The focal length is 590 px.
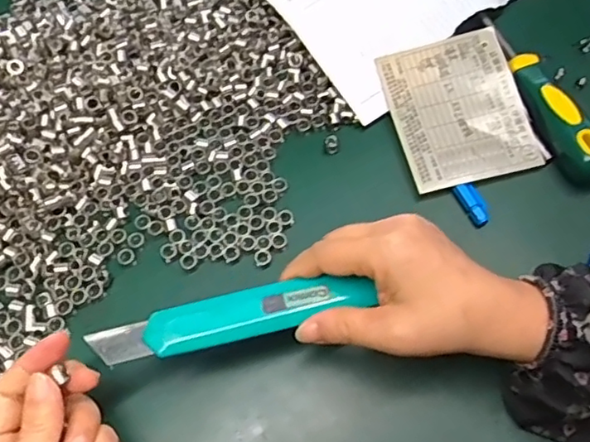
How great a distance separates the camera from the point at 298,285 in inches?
12.60

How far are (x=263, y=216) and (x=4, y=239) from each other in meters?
0.169

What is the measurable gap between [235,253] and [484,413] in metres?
0.177

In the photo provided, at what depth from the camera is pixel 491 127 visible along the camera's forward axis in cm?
40.5

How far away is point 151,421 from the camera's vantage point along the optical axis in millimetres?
350

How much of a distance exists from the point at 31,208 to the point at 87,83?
9.6cm

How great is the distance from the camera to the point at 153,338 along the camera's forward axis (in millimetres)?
308

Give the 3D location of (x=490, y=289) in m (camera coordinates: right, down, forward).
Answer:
(0.099, 0.035, 0.296)

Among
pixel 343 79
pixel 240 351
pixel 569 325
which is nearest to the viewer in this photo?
pixel 569 325

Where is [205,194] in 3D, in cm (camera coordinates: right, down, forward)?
(-6.0, -1.8, 40.0)

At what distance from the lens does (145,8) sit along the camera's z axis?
0.454m

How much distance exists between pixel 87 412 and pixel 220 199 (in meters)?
0.154

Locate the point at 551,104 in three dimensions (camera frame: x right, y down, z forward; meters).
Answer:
(0.176, -0.080, 0.399)

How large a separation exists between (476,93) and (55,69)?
301 millimetres

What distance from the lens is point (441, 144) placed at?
1.317ft

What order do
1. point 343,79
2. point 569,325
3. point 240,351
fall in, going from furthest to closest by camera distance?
point 343,79 → point 240,351 → point 569,325

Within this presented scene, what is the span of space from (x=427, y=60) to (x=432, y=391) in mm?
230

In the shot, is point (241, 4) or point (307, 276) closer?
point (307, 276)

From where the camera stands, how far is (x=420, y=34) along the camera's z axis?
0.437 meters

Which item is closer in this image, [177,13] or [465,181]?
[465,181]

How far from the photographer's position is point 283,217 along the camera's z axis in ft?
1.279

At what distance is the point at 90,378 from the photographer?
31.0 cm

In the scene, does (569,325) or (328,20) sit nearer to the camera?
(569,325)
